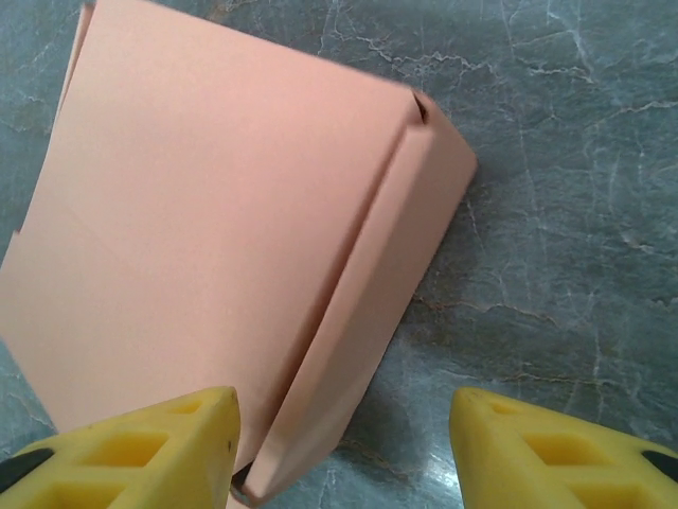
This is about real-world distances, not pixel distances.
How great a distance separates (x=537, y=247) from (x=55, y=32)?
12.09 inches

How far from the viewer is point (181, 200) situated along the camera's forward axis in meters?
0.124

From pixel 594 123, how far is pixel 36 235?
0.671 feet

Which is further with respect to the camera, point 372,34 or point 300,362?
point 372,34

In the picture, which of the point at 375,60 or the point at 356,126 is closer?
the point at 356,126

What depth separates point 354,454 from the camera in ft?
0.446

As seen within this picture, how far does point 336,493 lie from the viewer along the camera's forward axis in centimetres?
13.9

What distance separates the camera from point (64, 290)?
155 mm

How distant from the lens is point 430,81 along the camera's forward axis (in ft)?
0.407

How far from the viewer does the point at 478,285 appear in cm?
11.5

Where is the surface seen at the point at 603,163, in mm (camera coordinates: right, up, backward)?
(63, 21, -100)

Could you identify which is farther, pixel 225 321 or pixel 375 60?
pixel 375 60

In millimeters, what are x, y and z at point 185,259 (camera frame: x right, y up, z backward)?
(-46, -2, -121)

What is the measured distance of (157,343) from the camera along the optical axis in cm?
12.4

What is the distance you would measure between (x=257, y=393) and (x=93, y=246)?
93mm

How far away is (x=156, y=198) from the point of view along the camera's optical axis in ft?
0.431

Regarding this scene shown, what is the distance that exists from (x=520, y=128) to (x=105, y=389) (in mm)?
149

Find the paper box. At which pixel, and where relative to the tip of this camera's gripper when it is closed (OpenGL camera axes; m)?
(212, 233), offset (-0.037, 0.040, -0.023)
